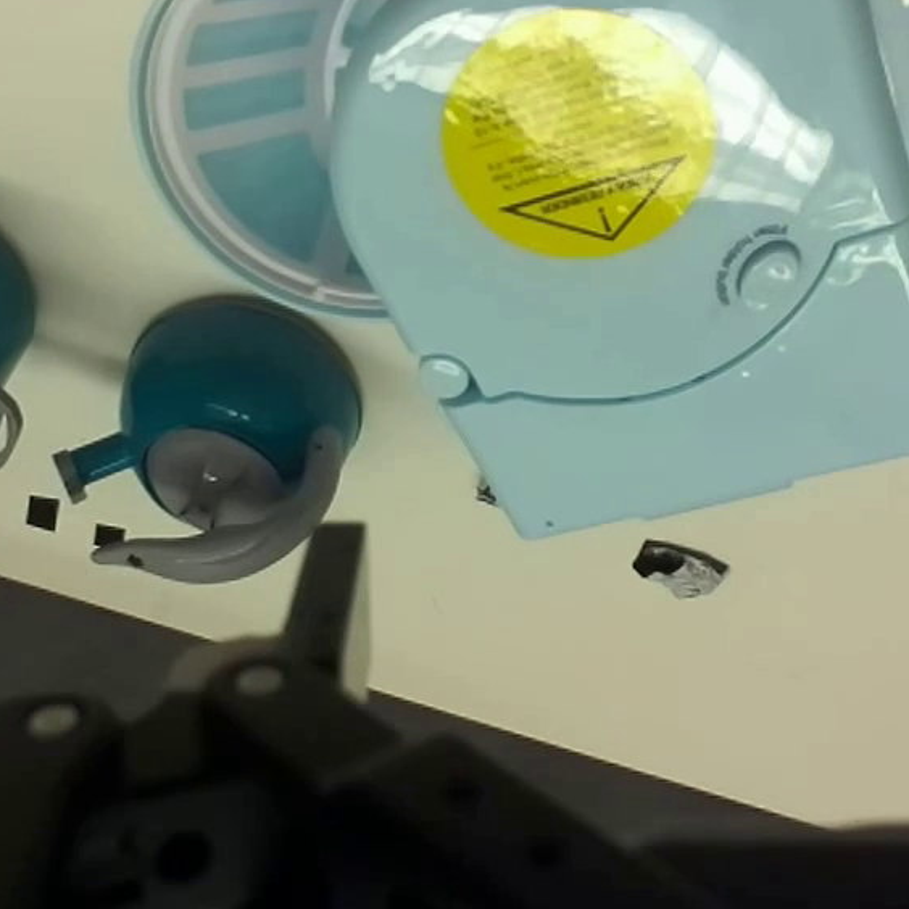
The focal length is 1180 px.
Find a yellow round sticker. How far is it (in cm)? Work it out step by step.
Position in the image: (579, 131)
Edges: (442, 133), (714, 133)
Size in the image = 714 − 442 = 272 px
Real size ≈ 6.5 cm
Depth = focal length × real size / size in the image = 1180 × 6.5 / 272 = 28.2 cm
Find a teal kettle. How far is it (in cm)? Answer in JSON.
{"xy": [234, 437], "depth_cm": 55.9}
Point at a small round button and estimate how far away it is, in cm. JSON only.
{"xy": [764, 284], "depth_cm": 30.0}
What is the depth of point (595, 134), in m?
0.281
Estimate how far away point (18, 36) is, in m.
0.507
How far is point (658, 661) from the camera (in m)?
0.714
